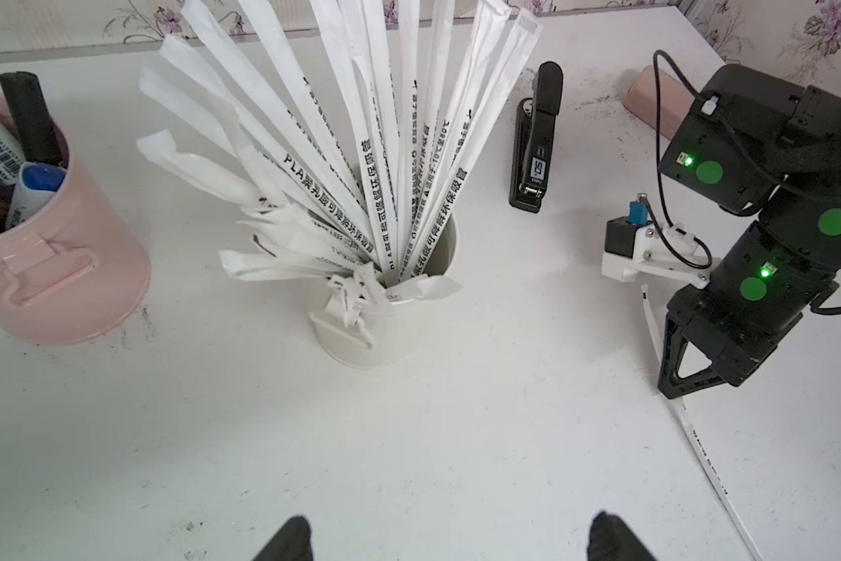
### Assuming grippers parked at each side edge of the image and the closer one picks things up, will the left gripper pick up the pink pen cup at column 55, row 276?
yes

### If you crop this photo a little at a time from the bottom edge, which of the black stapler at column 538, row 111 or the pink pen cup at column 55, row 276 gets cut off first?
the pink pen cup

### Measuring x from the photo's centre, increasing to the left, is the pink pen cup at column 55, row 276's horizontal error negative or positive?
positive

